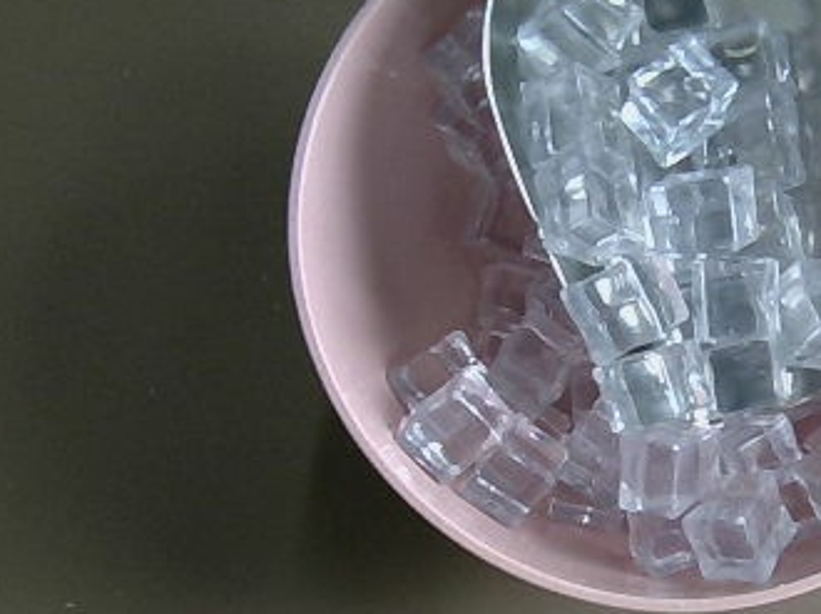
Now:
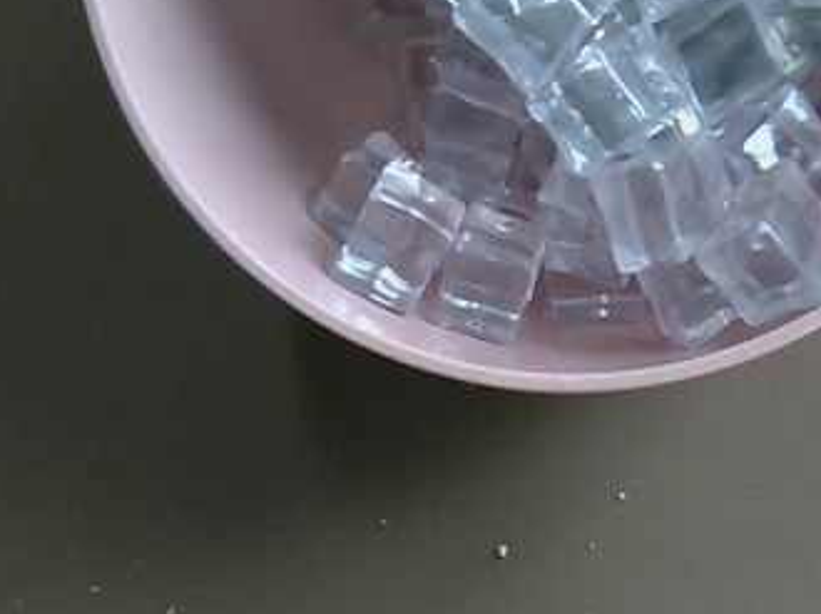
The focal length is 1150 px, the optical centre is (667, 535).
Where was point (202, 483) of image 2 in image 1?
[198, 544]
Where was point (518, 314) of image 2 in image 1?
[528, 508]
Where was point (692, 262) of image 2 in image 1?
[677, 521]
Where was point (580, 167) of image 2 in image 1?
[618, 430]
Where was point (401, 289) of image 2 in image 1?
[444, 462]
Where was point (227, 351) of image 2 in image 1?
[258, 443]
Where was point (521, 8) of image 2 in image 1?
[610, 301]
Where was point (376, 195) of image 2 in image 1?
[453, 393]
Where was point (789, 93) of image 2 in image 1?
[782, 419]
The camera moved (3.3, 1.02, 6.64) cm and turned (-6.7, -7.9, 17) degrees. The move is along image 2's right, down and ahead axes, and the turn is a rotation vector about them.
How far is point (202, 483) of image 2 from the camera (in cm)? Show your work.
In image 1: (198, 544)
Lens distortion: small
Corrected for the turn = (198, 544) rotated by (6.7, 7.9, -17) degrees = (375, 522)
Disparity in x = 375 - 202 = 173 px
Pixels from centre = 375 - 667 = -292 px
Depth = (focal length * move right - pixels from centre * move ahead) / disparity = (1150 * 3.3 - (-292) * 6.64) / 173 = (3795 - (-1938.88)) / 173 = 5733.88 / 173 = 33.1 cm
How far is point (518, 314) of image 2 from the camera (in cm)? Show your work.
In image 1: (528, 508)
Lens distortion: small
Corrected for the turn = (528, 508) rotated by (6.7, 7.9, -17) degrees = (663, 394)
Disparity in x = 663 - 518 = 145 px
Pixels from centre = 663 - 667 = -4 px
Depth = (focal length * move right - pixels from centre * move ahead) / disparity = (1150 * 3.3 - (-4) * 6.64) / 145 = (3795 - (-26.56)) / 145 = 3821.56 / 145 = 26.4 cm
